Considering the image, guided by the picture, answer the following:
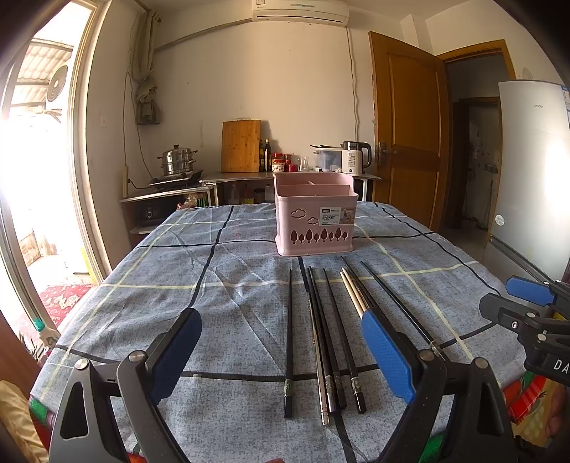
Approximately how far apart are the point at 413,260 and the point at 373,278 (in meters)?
0.110

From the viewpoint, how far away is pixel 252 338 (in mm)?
224

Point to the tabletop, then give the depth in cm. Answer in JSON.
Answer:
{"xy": [142, 285], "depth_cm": 30.7}

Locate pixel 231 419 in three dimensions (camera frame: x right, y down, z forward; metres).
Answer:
(-0.042, 0.139, 0.137)

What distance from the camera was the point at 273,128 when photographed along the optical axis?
5.223ft

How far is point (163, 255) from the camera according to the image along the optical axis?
15.78 inches

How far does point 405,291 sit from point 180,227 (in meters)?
0.551

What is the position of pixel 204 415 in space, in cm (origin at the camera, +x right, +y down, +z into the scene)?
(-6.6, 14.0, 13.7)

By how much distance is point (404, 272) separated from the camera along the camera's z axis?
32.8 centimetres

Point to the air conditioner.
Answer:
[299,11]

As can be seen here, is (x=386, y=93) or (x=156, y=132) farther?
(x=156, y=132)

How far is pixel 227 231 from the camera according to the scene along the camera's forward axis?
494mm

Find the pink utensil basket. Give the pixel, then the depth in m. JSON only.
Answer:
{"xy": [315, 217], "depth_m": 0.379}

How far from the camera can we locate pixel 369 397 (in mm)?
152

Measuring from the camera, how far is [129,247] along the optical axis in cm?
138.4

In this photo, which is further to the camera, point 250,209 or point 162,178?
point 162,178

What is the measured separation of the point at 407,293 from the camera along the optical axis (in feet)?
0.912

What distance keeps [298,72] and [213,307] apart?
1.919 metres

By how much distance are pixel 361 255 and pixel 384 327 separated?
32.1cm

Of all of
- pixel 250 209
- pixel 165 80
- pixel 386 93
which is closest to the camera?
pixel 250 209

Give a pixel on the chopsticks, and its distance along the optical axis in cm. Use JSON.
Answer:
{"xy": [326, 332], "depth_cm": 22.9}
